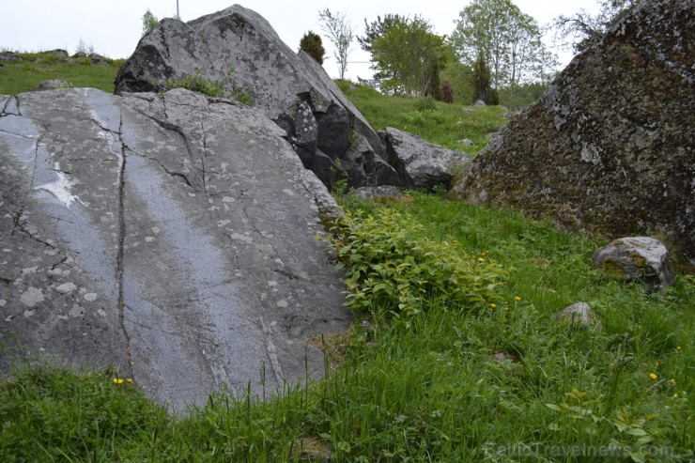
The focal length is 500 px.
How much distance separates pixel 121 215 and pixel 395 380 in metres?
2.75

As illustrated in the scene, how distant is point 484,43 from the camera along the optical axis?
42.6 m

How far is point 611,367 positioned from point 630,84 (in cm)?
468

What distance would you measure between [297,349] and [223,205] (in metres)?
1.73

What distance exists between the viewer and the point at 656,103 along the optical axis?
616cm

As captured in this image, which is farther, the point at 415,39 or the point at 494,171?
the point at 415,39

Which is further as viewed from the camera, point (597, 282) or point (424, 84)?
point (424, 84)

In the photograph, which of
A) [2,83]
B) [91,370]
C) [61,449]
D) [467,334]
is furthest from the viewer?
[2,83]

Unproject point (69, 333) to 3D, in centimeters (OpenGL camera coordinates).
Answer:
(-179, -66, -320)

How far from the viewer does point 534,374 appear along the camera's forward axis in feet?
10.7

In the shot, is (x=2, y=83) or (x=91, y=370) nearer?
(x=91, y=370)

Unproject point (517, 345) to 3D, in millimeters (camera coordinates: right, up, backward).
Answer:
(1224, -821, -3582)

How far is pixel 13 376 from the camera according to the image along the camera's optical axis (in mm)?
2811

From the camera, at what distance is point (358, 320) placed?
382 centimetres

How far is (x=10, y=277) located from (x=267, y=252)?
1836 millimetres

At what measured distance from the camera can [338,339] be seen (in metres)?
3.68

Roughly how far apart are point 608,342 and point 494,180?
4368mm

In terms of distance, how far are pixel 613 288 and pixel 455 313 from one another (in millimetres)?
2114

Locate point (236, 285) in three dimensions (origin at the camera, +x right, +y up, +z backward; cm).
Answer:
(-87, -42, -389)

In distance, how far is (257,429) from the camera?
8.24 feet

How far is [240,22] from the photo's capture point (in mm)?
8688

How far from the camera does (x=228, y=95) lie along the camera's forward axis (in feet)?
26.1

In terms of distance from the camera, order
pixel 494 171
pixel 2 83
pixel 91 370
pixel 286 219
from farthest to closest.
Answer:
pixel 2 83
pixel 494 171
pixel 286 219
pixel 91 370
